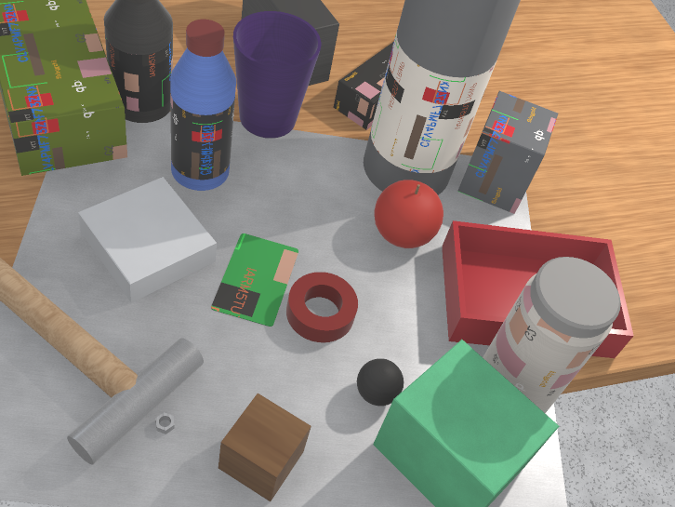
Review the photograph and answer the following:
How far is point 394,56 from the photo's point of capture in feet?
2.275

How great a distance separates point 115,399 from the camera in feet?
1.941

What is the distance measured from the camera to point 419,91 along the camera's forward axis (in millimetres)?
685

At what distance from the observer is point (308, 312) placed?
67.0cm

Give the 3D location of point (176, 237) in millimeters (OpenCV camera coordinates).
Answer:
(-134, -13, 683)

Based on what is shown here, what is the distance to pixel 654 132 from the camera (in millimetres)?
909

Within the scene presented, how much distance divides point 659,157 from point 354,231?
366mm

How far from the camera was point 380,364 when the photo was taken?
63.2cm

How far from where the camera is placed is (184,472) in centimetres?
59.3

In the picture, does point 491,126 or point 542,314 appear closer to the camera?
point 542,314

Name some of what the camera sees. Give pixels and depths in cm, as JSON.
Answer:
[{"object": "hammer", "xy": [86, 355], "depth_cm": 60.9}, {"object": "bottle", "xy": [140, 49], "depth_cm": 72.5}, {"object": "jar", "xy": [554, 328], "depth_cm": 55.4}, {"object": "box", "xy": [55, 82], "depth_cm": 71.8}]

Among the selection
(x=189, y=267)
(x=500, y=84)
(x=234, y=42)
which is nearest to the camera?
(x=189, y=267)

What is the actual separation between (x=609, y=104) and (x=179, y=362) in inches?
22.93

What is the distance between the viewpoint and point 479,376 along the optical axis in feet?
1.936

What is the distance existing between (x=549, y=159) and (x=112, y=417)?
515mm

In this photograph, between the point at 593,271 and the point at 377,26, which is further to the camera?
the point at 377,26

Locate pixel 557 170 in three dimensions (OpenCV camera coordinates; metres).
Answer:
(0.227, -0.086, 0.847)

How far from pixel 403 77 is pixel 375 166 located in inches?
4.48
